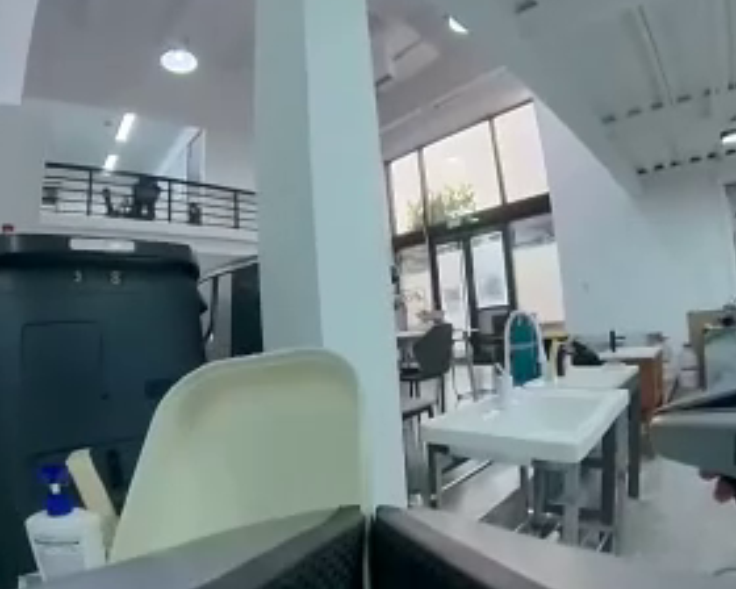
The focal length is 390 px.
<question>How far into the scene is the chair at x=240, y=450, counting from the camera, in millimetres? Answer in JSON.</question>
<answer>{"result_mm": 137}</answer>
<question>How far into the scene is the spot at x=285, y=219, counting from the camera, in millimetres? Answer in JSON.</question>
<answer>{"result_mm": 846}</answer>
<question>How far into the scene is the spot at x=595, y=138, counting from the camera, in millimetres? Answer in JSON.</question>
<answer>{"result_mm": 3311}</answer>
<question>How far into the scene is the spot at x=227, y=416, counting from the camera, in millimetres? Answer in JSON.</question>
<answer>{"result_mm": 143}</answer>
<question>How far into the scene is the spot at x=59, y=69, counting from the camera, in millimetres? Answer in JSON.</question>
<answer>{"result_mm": 4143}</answer>
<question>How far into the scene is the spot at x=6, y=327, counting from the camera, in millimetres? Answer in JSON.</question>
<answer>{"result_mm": 605}</answer>
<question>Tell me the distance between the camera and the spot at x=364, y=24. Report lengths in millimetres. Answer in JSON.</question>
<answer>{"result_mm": 944}</answer>
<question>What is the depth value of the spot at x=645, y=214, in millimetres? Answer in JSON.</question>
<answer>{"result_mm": 4529}</answer>
